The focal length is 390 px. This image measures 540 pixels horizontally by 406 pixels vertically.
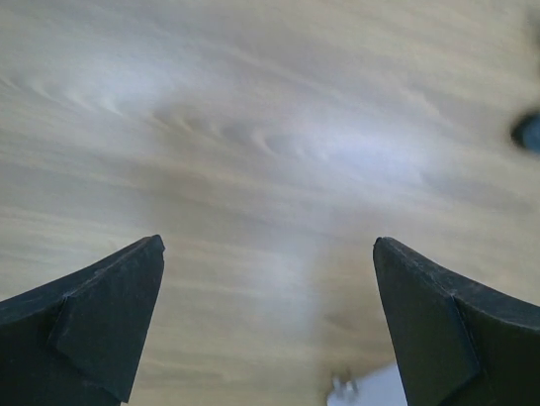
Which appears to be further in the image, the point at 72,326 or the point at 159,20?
the point at 159,20

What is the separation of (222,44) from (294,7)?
0.063m

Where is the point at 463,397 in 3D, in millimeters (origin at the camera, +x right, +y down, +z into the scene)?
(40, 41, 79)

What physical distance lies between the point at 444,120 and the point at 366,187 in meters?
0.096

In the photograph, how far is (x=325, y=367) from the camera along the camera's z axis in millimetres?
369

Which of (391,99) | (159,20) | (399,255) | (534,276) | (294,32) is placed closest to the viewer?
(399,255)

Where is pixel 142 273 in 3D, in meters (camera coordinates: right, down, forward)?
(-0.043, 0.024, 0.131)

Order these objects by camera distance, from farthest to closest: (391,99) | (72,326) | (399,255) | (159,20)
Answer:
(391,99), (159,20), (399,255), (72,326)

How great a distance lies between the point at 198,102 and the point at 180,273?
135 mm

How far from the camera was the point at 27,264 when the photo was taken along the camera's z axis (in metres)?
0.285

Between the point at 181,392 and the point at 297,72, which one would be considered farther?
the point at 181,392

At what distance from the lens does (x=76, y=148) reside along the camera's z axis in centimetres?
27.8

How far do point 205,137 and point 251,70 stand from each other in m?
0.062

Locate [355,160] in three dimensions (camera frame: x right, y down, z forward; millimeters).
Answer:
(74, -36, 331)

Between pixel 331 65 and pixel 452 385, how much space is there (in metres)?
0.271

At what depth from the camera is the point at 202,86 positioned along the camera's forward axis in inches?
11.38

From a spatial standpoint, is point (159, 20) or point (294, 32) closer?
point (159, 20)

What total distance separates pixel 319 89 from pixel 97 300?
0.255 metres

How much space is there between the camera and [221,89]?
29.3cm

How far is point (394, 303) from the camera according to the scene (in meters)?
0.126

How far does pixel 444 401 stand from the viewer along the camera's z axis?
0.287ft

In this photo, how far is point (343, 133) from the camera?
1.060 ft

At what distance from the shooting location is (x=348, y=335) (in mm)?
367
